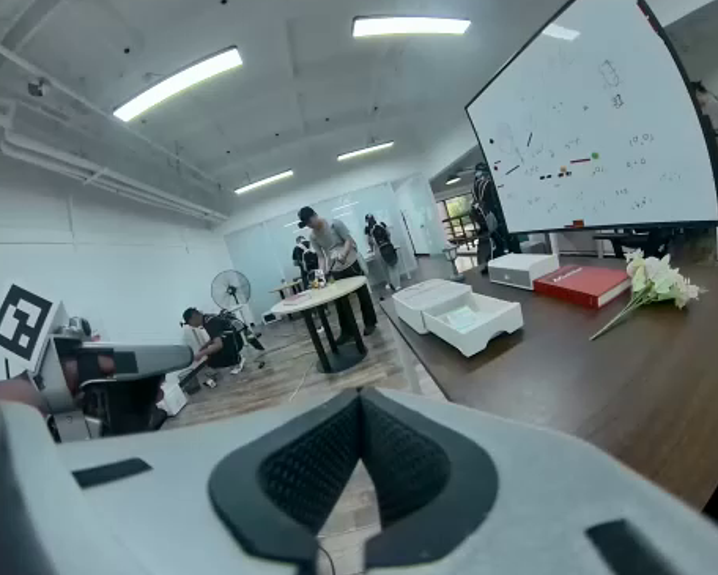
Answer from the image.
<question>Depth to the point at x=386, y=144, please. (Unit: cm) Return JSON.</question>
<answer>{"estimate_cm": 455.4}</answer>
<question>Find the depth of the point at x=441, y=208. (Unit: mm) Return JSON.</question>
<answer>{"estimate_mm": 5528}</answer>
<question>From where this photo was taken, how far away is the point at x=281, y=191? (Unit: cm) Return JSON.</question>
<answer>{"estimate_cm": 529.0}</answer>
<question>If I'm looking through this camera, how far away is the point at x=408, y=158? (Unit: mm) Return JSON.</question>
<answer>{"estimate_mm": 5493}</answer>
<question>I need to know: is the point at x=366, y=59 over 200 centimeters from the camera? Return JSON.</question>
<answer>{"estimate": true}</answer>
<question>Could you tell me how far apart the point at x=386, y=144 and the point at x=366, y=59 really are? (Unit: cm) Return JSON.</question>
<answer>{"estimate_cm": 188.7}</answer>
